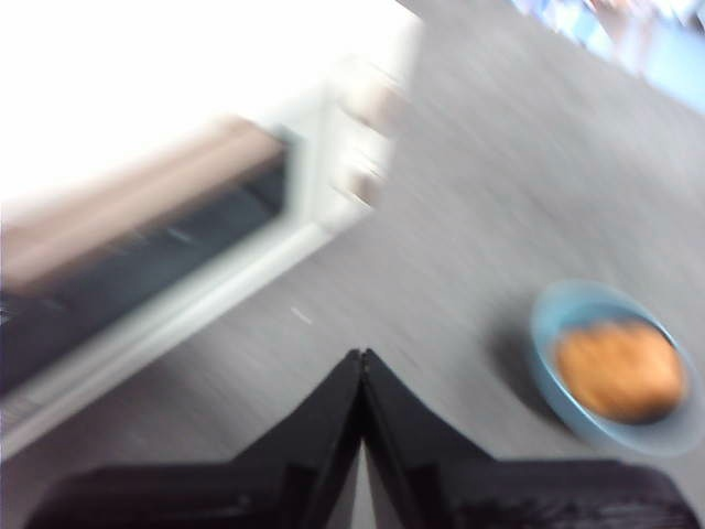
Find: distance between gripper tips and the blue bowl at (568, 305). No need to be exact.
341mm
